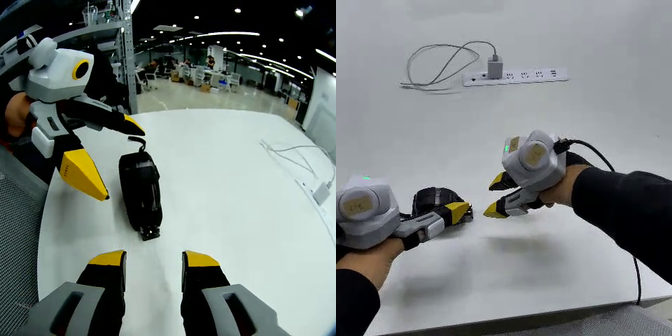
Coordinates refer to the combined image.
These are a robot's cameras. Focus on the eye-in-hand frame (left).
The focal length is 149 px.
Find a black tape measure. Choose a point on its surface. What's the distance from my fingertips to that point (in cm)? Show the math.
Where the fingertips would meet: at (158, 245), depth: about 12.5 cm
Black tape measure: at (140, 191), depth: about 16.7 cm
Ahead = object depth - fingertip depth = 16.7 - 12.5 = 4.2 cm
Right of the fingertips: about -1.9 cm
Down from the fingertips: about -4.7 cm
Straight-line distance = sqrt(ahead^2 + right^2 + down^2) = sqrt(4.2^2 + (-1.9)^2 + (-4.7)^2) = 6.6 cm
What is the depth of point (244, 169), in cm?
26.3
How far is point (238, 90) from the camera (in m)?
3.492
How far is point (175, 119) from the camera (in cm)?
41.7
